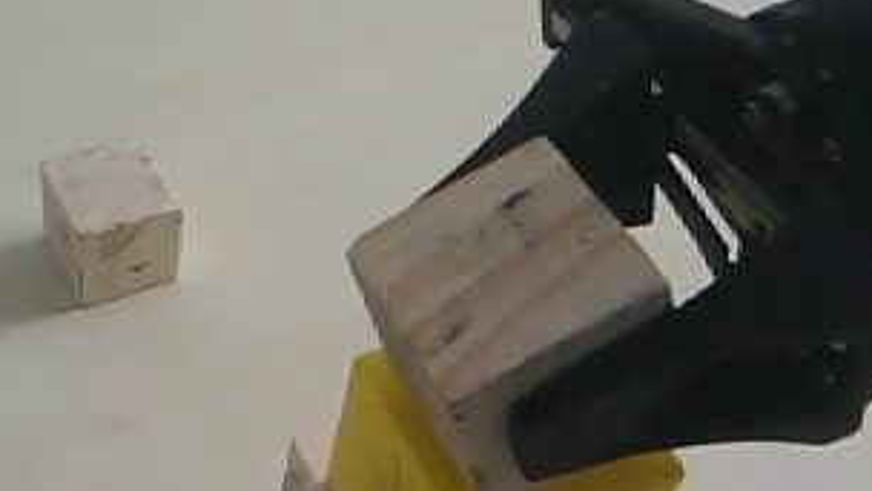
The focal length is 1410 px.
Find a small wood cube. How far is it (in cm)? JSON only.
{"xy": [107, 211], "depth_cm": 49.2}
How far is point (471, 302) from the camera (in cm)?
28.6
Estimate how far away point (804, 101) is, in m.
0.29
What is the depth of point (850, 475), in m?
0.51
